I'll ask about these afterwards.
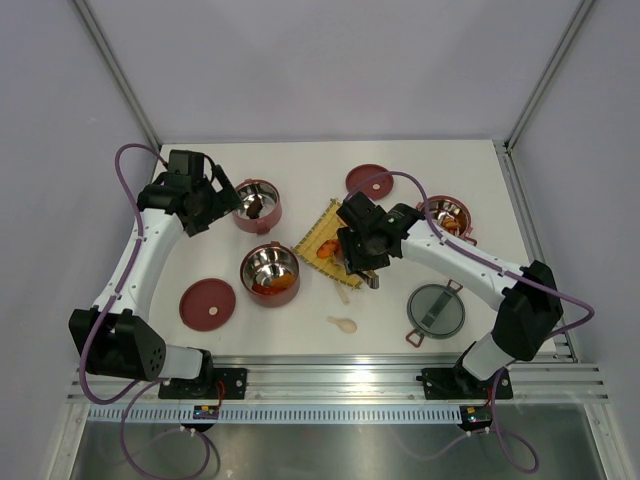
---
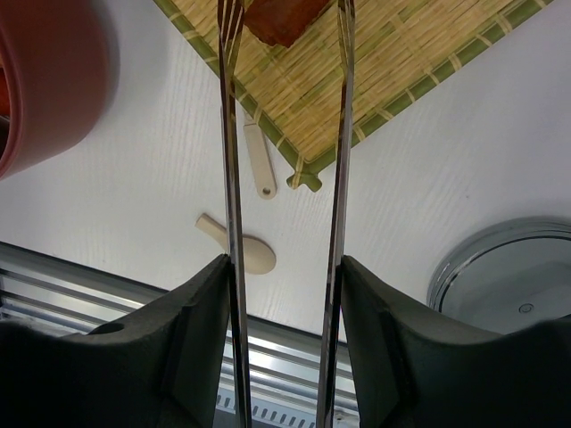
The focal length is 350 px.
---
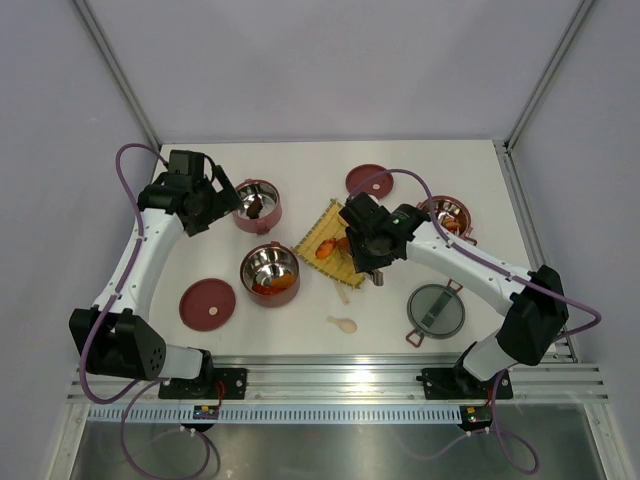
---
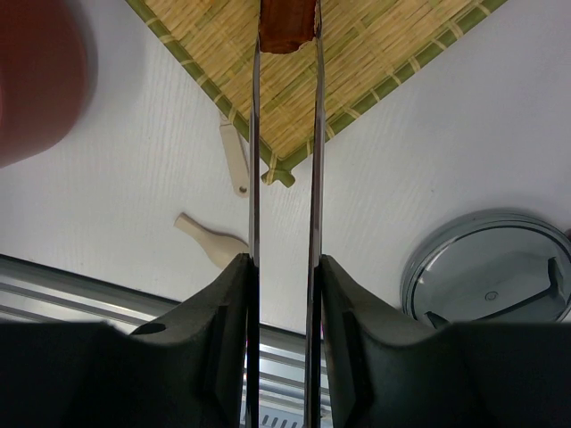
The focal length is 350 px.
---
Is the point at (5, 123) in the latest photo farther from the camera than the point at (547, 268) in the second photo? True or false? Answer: False.
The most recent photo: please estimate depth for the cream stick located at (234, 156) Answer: 26.8 centimetres.
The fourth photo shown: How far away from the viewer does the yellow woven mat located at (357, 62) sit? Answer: 23.1 centimetres.
